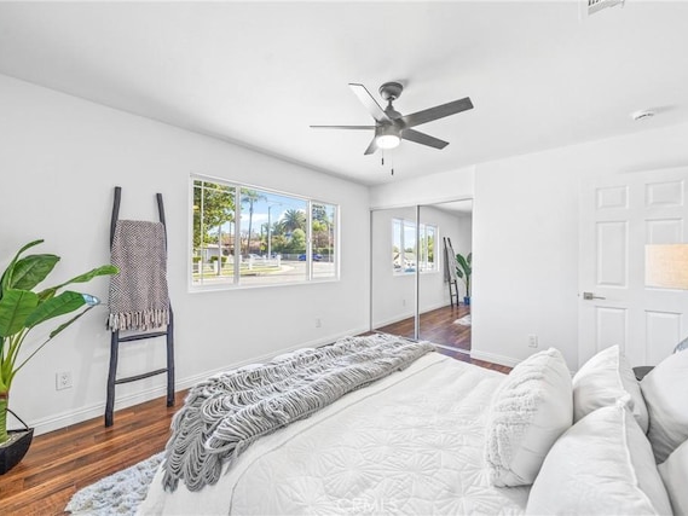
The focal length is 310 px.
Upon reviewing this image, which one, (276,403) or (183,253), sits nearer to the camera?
(276,403)

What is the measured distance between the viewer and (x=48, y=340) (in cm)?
206

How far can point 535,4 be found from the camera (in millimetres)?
1477

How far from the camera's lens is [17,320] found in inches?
69.0

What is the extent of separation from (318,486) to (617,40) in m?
2.57

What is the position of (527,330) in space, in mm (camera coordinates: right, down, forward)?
(2049, 806, 3485)

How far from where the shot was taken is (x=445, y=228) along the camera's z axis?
4594 mm

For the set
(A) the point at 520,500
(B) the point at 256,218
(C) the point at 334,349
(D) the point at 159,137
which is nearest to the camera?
(A) the point at 520,500

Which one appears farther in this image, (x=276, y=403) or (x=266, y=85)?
(x=266, y=85)

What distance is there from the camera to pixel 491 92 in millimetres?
2245

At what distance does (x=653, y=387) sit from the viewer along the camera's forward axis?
1.12m

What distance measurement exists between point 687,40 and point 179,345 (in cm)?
411

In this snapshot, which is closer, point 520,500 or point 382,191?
point 520,500

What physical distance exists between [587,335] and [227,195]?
12.5 feet

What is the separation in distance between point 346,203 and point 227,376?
11.5 ft

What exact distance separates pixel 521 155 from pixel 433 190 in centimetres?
115

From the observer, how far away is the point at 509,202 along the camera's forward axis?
3.62m

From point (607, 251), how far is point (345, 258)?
10.00 ft

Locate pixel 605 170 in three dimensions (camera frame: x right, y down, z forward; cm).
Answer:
(254, -85, 304)

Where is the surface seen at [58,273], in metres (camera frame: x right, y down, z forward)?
(-2.08, 0.11, 2.30)

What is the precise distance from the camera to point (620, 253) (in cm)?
277

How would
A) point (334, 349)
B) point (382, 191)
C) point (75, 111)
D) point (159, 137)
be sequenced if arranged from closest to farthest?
point (334, 349) → point (75, 111) → point (159, 137) → point (382, 191)

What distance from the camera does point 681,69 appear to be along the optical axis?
6.38ft
